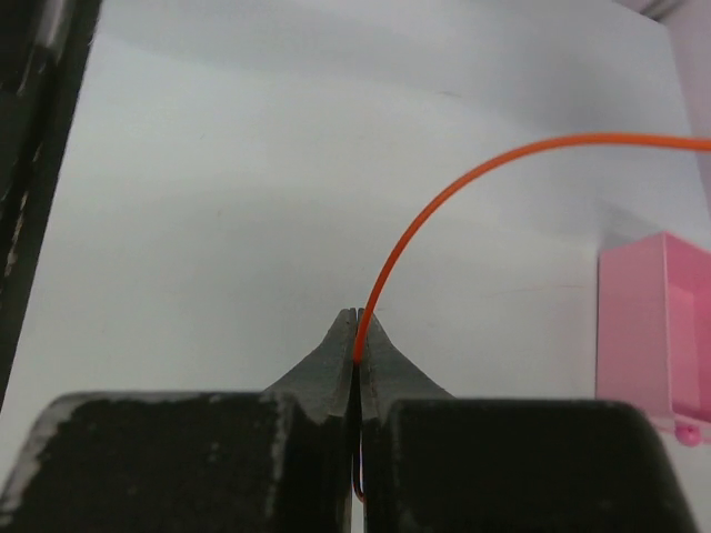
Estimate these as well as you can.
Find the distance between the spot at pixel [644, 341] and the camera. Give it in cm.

37.5 cm.

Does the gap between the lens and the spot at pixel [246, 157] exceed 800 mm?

nope

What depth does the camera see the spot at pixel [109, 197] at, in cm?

About 29.5 cm from the camera.

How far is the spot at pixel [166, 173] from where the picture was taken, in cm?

Maybe 31.3 cm.

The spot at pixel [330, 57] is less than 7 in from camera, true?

nope

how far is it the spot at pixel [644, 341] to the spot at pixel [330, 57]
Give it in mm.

My estimate is 377 mm.

